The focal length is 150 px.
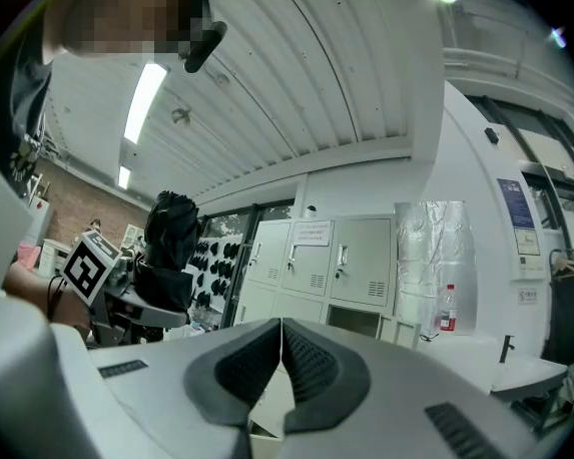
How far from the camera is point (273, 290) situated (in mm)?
869

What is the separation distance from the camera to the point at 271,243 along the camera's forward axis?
40.39 inches

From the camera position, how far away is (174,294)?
17.4 centimetres

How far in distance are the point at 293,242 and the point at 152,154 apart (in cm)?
294.8

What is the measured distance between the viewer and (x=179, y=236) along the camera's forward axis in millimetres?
195

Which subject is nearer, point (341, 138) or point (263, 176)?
point (341, 138)

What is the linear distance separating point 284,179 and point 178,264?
1888 mm

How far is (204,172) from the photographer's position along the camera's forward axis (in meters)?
2.40

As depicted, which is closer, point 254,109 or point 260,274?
point 260,274

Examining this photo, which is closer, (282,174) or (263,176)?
(282,174)

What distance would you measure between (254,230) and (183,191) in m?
2.24

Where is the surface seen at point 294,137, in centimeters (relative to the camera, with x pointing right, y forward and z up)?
(8.5, 158.1, 103.2)

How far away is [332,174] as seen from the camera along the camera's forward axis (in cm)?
160.2

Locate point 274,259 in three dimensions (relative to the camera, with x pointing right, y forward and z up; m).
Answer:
(-0.077, 0.960, -0.191)

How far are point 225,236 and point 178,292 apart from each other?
2.82 meters

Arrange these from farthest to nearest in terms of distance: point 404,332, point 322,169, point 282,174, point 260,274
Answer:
point 282,174, point 322,169, point 260,274, point 404,332

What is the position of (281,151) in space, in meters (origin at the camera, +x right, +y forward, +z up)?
(-0.057, 1.803, 0.975)

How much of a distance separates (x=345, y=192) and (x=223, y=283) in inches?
89.26

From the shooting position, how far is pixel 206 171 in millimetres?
2373

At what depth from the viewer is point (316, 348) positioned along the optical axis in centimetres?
6.9

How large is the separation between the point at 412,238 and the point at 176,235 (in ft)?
3.05

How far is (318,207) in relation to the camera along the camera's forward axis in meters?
1.52

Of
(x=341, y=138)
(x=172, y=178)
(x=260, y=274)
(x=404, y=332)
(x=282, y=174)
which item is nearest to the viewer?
(x=404, y=332)
